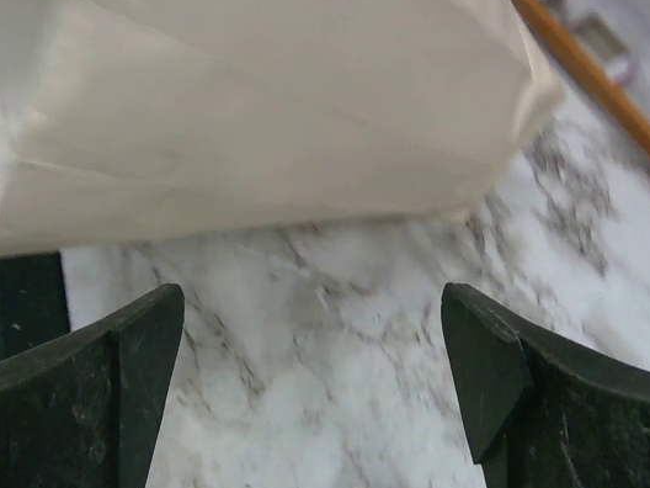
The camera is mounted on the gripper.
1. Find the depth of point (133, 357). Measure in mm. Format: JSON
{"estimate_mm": 111}
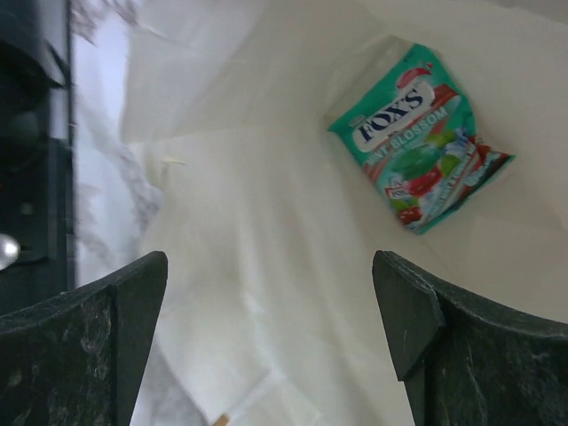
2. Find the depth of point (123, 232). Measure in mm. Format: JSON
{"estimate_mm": 288}
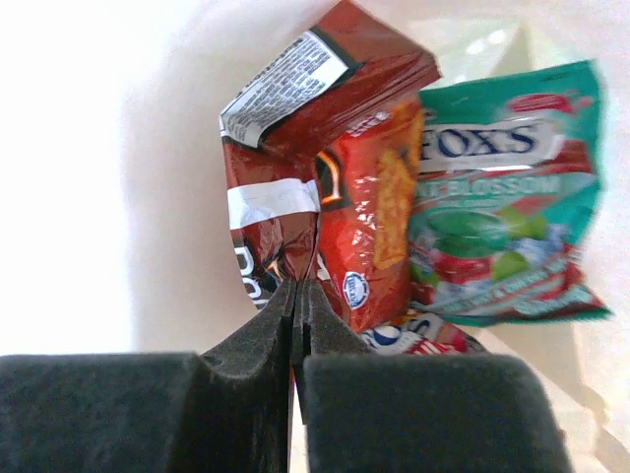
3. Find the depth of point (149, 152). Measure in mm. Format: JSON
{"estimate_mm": 196}
